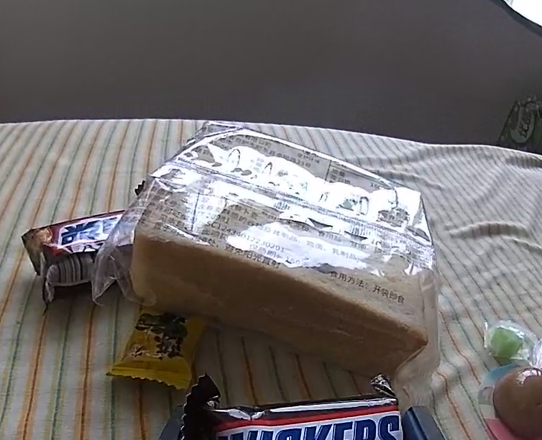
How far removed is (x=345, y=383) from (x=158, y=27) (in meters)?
0.641

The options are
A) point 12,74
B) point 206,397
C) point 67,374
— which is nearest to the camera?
point 206,397

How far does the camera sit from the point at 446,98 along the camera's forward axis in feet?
2.644

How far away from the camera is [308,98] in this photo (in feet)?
2.458

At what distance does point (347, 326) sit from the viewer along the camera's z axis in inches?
5.29

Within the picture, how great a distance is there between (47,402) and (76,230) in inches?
2.65

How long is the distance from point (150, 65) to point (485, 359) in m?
0.649

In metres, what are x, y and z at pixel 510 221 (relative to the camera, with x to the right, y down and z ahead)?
(0.171, -0.004, 0.287)

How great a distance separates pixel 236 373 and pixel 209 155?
0.080m

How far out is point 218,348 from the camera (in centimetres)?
14.9

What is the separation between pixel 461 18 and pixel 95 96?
2.150 feet

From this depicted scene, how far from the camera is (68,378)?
0.127 meters

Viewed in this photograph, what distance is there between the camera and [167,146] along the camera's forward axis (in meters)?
0.278

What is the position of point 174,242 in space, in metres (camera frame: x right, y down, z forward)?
(-0.029, 0.006, 0.132)

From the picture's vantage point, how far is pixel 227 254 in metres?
0.133

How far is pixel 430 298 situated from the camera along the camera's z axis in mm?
144

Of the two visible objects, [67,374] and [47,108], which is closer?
[67,374]

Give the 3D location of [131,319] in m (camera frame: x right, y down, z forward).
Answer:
(-0.051, 0.035, 0.154)

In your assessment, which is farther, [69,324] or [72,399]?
[69,324]

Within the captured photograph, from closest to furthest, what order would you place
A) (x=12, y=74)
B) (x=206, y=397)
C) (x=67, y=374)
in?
(x=206, y=397) → (x=67, y=374) → (x=12, y=74)

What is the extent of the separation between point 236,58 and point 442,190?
19.22 inches

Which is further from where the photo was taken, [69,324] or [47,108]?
[47,108]

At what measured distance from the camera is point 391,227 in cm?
16.1
